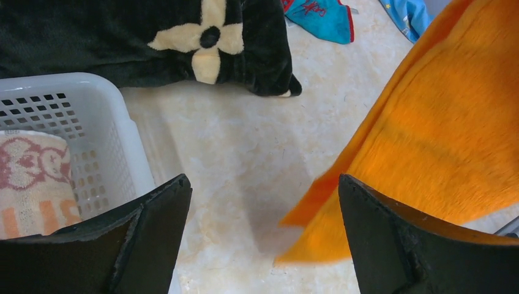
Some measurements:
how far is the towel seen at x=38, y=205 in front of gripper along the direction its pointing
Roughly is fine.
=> approx. 0.03 m
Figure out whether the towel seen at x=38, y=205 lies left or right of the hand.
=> left
